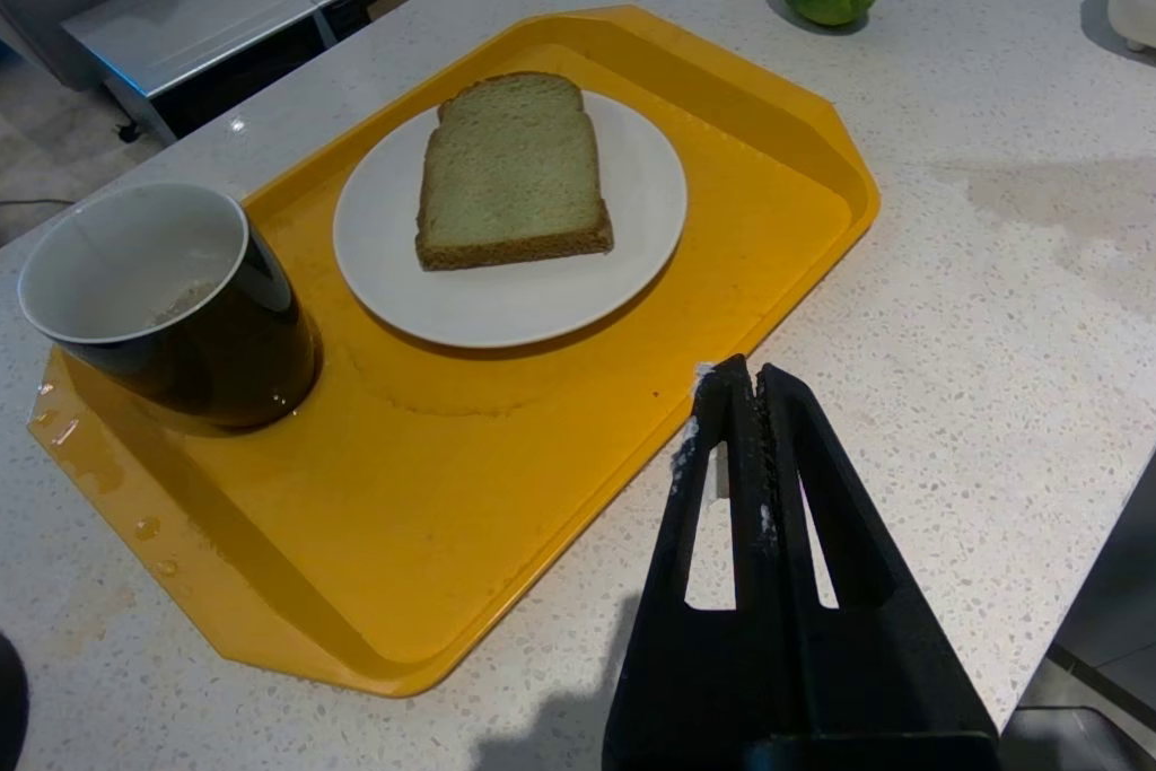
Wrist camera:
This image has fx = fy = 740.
Q1. The bread near (513, 171) — how wide is it in reality in millimetres?
A1. 103

